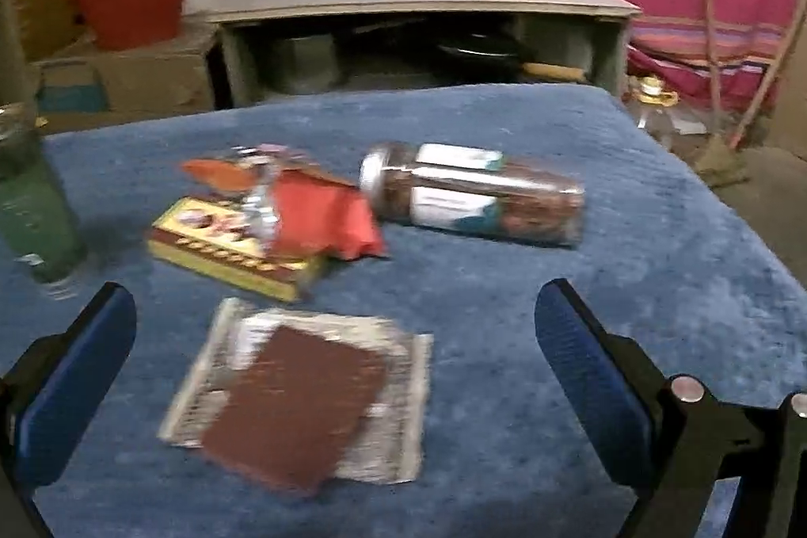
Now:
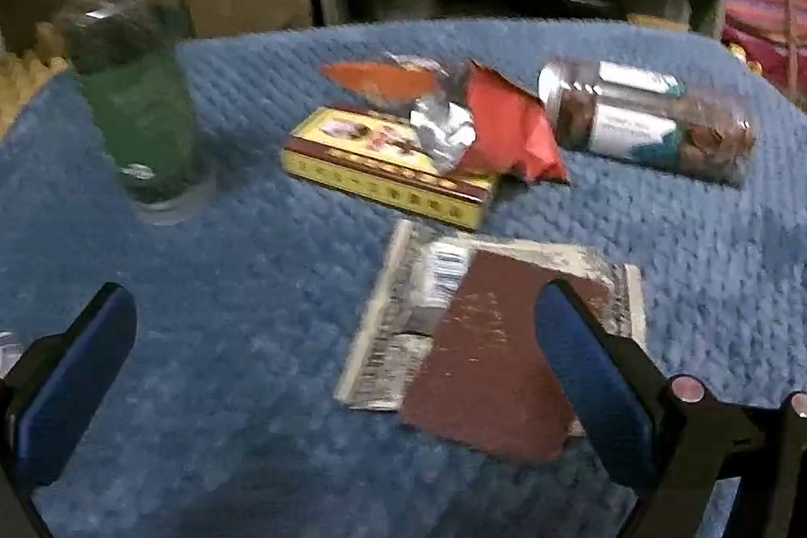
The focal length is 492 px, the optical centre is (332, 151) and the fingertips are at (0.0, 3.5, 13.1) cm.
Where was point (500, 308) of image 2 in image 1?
[287, 373]
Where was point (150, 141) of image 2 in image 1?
[37, 236]
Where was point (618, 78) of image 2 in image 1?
[438, 159]
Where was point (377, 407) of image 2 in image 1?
[189, 445]
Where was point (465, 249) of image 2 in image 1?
[272, 323]
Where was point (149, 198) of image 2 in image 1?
[44, 279]
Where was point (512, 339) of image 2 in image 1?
[294, 397]
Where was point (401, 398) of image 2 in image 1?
[203, 440]
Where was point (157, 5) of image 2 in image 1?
[32, 131]
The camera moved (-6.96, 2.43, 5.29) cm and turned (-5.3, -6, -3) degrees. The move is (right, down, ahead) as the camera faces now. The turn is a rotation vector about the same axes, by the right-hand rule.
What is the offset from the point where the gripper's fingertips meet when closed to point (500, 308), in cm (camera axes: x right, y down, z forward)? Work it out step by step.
In image 1: (287, 373)
Lens distortion: too large to triangulate
Depth ≈ 17.6 cm
Right of the camera ≈ 6.5 cm
Down from the camera ≈ 6.1 cm
From the fingertips = (right, down, depth) - fingertips = (6.5, 6.1, 17.6) - (0.0, 3.5, 13.1) = (6.5, 2.6, 4.5) cm
Between the fingers? no
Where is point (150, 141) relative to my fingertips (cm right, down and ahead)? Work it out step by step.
In image 1: (37, 236)
Lens distortion: too large to triangulate
Depth ≈ 23.7 cm
Right of the camera ≈ -9.3 cm
Down from the camera ≈ -0.5 cm
From the fingertips = (right, down, depth) - fingertips = (-9.3, -0.5, 23.7) - (0.0, 3.5, 13.1) = (-9.3, -4.0, 10.6) cm
Between the fingers? no
